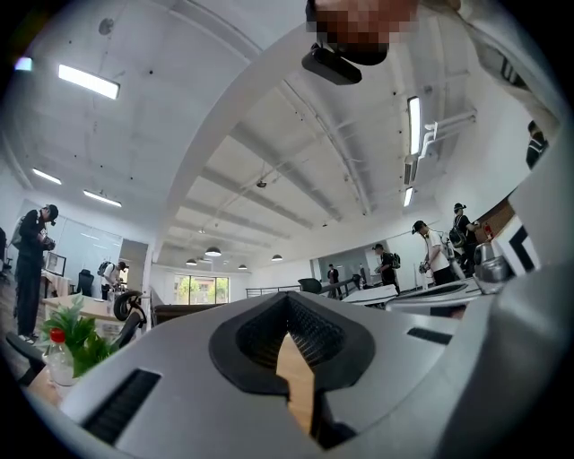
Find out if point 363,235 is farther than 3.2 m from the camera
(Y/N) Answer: Y.
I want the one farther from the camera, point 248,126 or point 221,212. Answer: That would be point 221,212.
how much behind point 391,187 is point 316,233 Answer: Depth difference is 2.38 m.
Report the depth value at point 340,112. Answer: 1.79 m.
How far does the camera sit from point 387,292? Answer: About 1.57 m.
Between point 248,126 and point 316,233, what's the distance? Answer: I'd say 4.97 m.
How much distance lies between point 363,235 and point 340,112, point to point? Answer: Close to 4.51 m.
